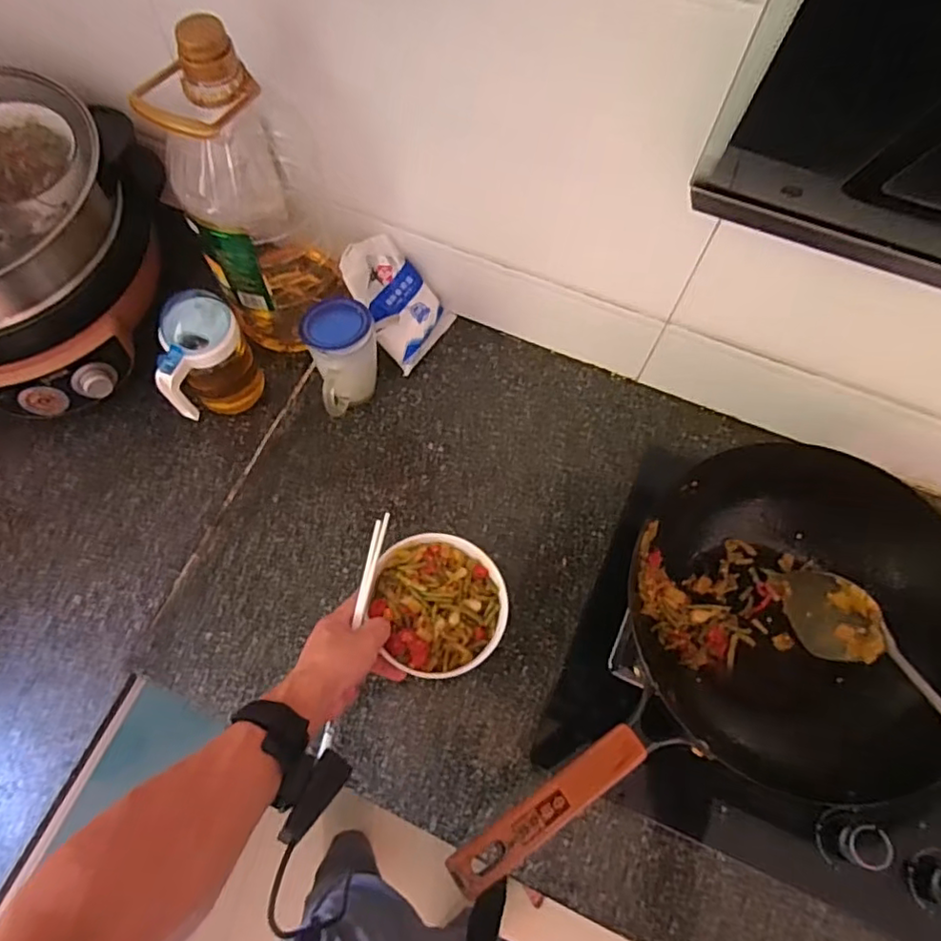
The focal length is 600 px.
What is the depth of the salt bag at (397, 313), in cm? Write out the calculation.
Edge pixels: (348, 246), (432, 348)
True size ≈ 16.6 cm
Size in the image = √((432 − 348)² + (348 − 246)²) = 132 px
Depth = focal length × true size / size in the image = 600 × 16.6 / 132 = 75.5 cm
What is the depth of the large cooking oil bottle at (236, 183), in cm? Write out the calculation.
Edge pixels: (176, 24), (319, 301)
True size ≈ 34.3 cm
Size in the image = √((319 − 176)² + (301 − 24)²) = 312 px
Depth = focal length × true size / size in the image = 600 × 34.3 / 312 = 66.0 cm
